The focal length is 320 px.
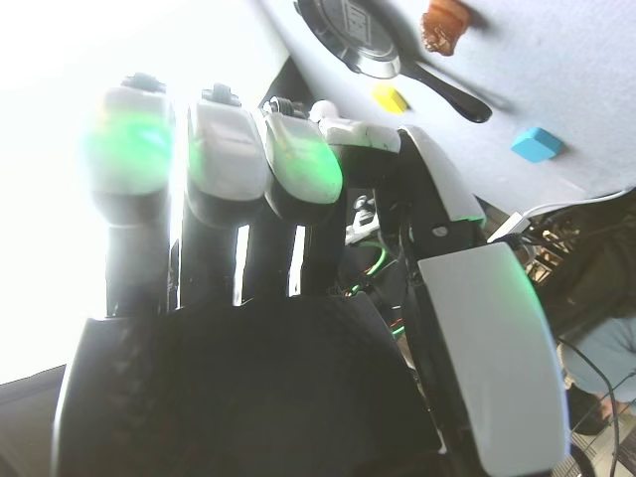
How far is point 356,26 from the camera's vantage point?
39.6cm

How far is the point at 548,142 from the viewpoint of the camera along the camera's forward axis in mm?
359

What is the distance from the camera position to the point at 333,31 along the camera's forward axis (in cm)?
43.2
